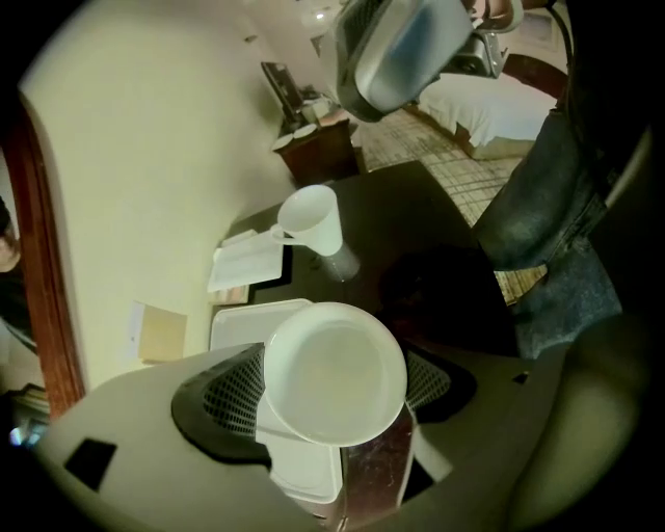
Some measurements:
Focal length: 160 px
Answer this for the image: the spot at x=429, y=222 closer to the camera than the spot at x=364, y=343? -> no
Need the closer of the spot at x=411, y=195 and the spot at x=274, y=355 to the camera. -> I'd say the spot at x=274, y=355.
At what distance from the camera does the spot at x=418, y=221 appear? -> The camera is 23.6cm from the spot at x=418, y=221.
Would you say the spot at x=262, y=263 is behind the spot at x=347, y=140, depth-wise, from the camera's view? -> no
